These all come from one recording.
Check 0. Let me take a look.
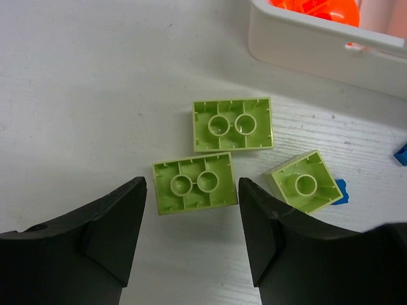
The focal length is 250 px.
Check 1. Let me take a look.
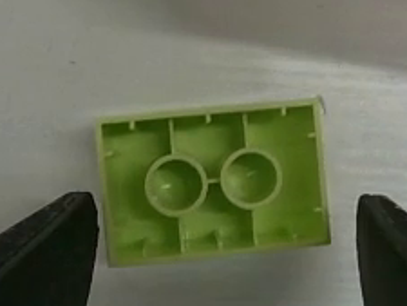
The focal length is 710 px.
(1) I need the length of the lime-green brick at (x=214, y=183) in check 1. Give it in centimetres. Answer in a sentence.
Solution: The real-world length of the lime-green brick at (x=214, y=183) in check 1 comes to approximately 4.6 cm.
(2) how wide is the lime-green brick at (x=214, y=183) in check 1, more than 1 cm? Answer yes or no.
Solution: yes
